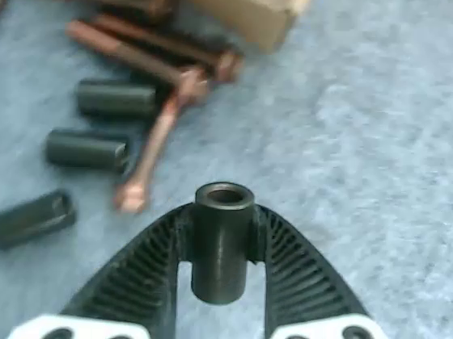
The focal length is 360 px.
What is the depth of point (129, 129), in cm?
18.2
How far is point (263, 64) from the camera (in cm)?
18.7
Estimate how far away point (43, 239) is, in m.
0.177
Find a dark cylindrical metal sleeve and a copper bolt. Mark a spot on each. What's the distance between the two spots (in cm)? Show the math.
Dark cylindrical metal sleeve: at (222, 209), depth ≈ 10.8 cm
Copper bolt: at (226, 64), depth ≈ 17.0 cm
Gap across the image ≈ 5.7 cm
Depth gap = 17.0 - 10.8 = 6.2 cm
Straight-line distance = √(gap across the image² + depth gap²) = √(5.7² + 6.2²) = 8.4 cm
